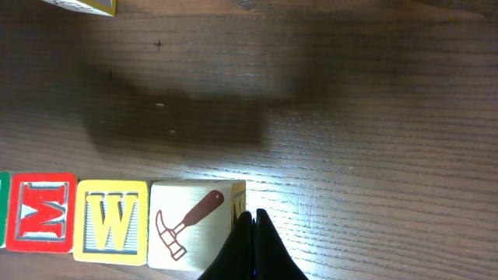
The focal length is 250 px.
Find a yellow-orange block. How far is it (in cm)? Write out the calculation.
Position in the image: (111, 217)
Edges: (109, 263), (113, 180)
Apparent span = √((113 − 109)² + (263 − 180)²) = 83 px
Physical span ≈ 2.9 cm
Depth = focal length × physical span ÷ apparent span = 250 × 2.9 ÷ 83 = 8.7 cm
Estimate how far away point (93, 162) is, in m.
0.171
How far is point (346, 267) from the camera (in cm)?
15.0
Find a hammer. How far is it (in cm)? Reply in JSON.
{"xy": [213, 199], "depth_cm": 8.4}
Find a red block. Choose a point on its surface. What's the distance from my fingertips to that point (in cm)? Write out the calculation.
Where the fingertips would meet: at (246, 231), depth ≈ 9.5 cm
Red block: at (40, 222), depth ≈ 9.2 cm
Forward = object depth − fingertip depth = 9.2 − 9.5 = -0.3 cm
Right of the fingertips ≈ -7.5 cm
Down from the fingertips ≈ -0.4 cm
Distance = √(forward² + right² + down²) = √((-0.3)² + (-7.5)² + (-0.4)²) = 7.5 cm
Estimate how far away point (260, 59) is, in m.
0.137
